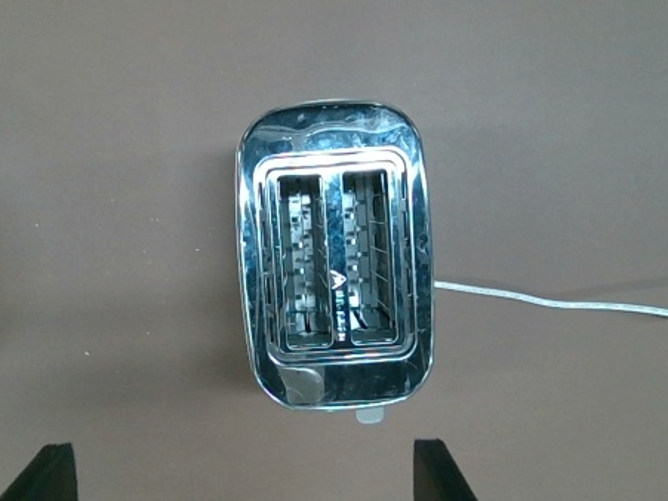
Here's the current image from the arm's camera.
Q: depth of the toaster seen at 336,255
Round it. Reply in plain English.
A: Along the camera's viewing axis, the toaster seen at 336,255 is 0.46 m out.
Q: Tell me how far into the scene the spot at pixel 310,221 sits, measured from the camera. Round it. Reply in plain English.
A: The spot at pixel 310,221 sits 0.48 m from the camera.
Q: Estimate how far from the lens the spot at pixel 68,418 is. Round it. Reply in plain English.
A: The range from the camera to the spot at pixel 68,418 is 0.63 m.
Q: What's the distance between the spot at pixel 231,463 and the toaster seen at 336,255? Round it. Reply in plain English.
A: The direct distance between the spot at pixel 231,463 and the toaster seen at 336,255 works out to 0.33 m.
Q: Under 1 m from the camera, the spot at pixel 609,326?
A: yes
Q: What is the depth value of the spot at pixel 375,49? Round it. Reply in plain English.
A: In camera coordinates, the spot at pixel 375,49 has a depth of 0.63 m.
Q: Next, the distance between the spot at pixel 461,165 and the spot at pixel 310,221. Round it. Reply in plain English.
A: The Euclidean distance from the spot at pixel 461,165 to the spot at pixel 310,221 measures 0.24 m.
